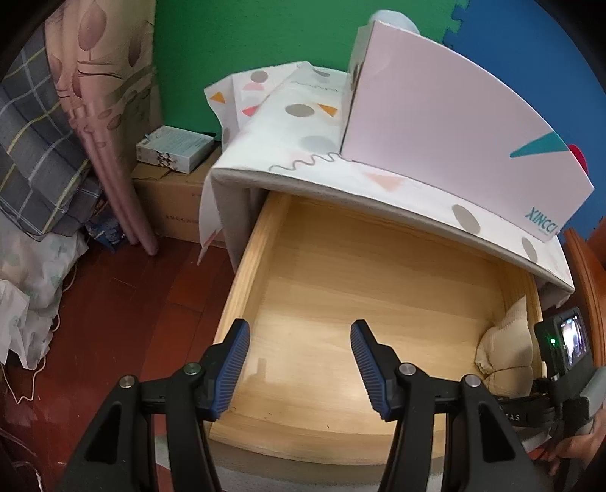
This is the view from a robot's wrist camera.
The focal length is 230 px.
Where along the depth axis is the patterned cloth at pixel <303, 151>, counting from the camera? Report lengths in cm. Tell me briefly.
It's roughly 17 cm from the lens.
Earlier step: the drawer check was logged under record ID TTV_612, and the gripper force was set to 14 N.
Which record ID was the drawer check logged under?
The drawer check was logged under record ID TTV_612.
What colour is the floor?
Dark reddish brown
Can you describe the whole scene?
An open, light wooden drawer sits beneath a surface covered with a patterned cloth, with a large pale box on top. Black gripper jaws reach in from the bottom of the view, and a hand holding a device with a small lit screen is at the right. Curtains, a cardboard box and green and blue panels are in the background.
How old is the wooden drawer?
The photo can't show how old the drawer is.
